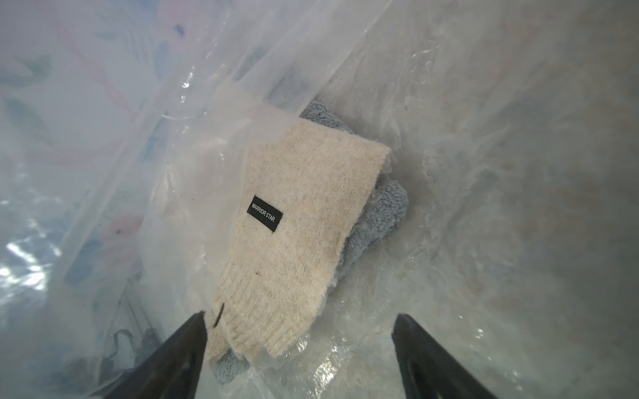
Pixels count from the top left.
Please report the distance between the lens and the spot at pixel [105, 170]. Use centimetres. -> 50.6 centimetres
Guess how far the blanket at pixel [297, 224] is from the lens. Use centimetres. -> 19.6 centimetres
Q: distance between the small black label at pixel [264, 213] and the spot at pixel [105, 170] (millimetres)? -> 508 millimetres
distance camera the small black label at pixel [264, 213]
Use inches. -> 8.6 inches
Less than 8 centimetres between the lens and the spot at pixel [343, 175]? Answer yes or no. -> No
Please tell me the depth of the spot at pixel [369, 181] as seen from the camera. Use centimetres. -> 18.1 centimetres
